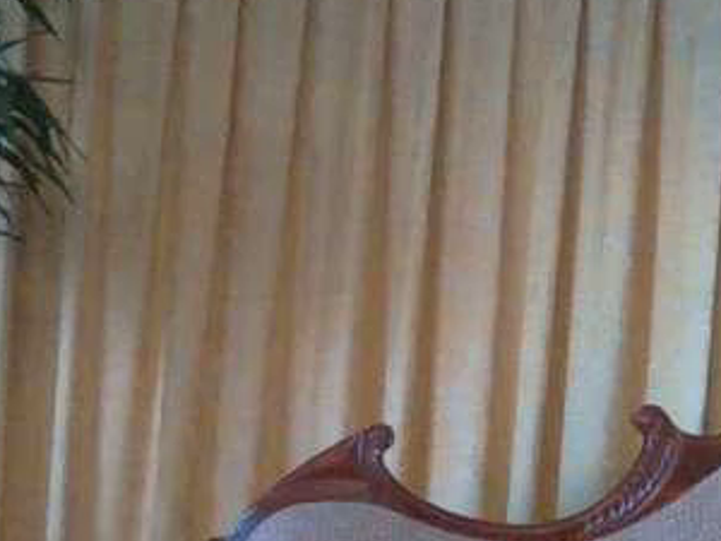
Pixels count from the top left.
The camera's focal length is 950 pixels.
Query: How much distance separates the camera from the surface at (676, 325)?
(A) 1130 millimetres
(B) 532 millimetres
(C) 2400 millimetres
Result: C
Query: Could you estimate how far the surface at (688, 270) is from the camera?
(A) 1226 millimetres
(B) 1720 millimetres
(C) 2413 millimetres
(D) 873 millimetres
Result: C
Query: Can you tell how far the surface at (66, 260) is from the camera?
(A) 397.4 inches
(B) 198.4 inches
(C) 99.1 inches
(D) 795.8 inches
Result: C
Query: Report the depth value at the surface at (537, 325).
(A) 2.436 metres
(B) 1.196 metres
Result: A
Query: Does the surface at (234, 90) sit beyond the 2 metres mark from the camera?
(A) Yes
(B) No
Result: A
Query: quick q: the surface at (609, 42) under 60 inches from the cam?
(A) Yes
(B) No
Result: B
